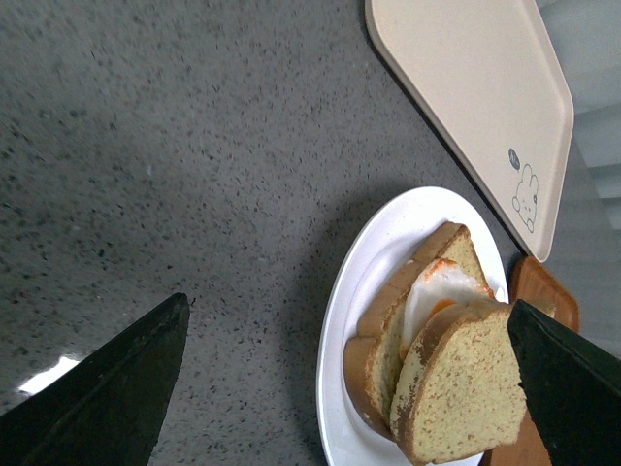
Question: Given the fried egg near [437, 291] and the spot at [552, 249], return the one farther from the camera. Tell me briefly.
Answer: Looks like the spot at [552, 249].

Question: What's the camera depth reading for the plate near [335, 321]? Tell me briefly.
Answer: 20.0 centimetres or so.

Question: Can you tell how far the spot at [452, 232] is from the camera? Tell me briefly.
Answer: Somewhere near 26.8 centimetres.

